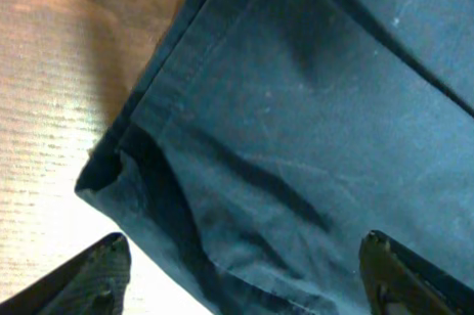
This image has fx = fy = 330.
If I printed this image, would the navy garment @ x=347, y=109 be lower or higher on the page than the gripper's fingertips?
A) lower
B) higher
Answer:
B
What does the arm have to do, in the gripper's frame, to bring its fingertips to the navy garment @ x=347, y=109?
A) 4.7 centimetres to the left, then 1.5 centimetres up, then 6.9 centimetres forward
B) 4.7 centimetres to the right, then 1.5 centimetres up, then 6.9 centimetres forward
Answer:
B
